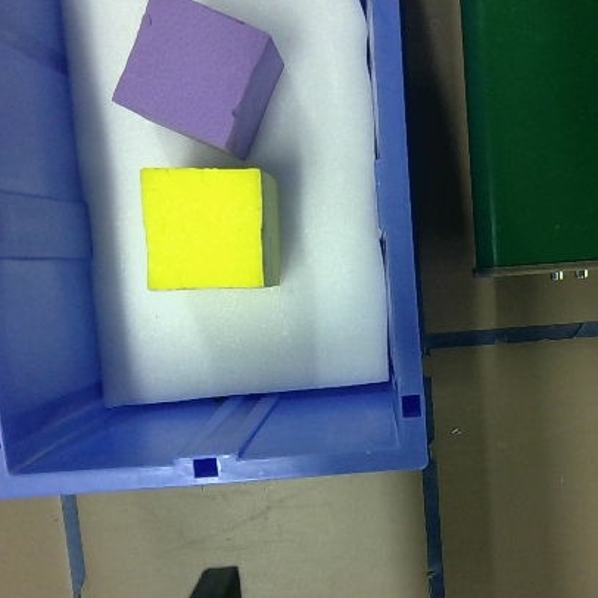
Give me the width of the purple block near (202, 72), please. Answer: 7.3 cm
